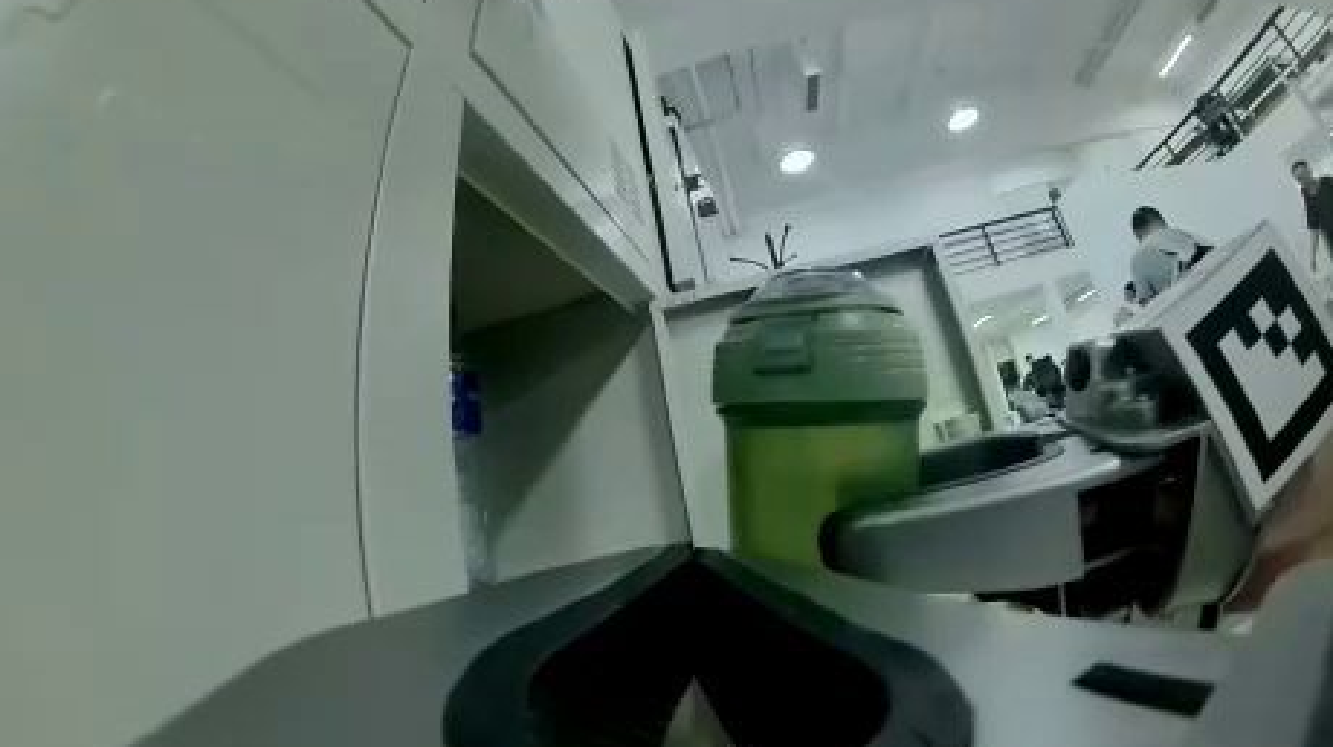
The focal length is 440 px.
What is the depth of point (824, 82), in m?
3.954
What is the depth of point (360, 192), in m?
0.092
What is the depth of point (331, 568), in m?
0.062
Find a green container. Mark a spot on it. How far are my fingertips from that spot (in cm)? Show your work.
Where the fingertips would meet: pixel (726, 531), depth ≈ 11.0 cm
Green container: pixel (821, 372), depth ≈ 13.8 cm
Ahead = object depth - fingertip depth = 13.8 - 11.0 = 2.8 cm
Right of the fingertips ≈ 3.3 cm
Down from the fingertips ≈ -4.0 cm
Straight-line distance = √(ahead² + right² + down²) = √(2.8² + 3.3² + (-4.0)²) = 5.9 cm
